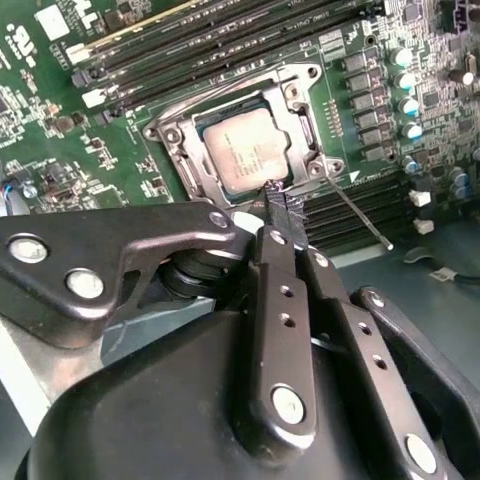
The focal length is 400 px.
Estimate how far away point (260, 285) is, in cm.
9.1
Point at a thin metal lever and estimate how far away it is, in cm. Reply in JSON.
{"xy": [368, 222], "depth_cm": 24.3}
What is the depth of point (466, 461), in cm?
7.9
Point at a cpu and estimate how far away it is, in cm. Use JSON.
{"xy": [246, 156], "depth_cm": 22.4}
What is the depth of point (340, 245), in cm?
26.4
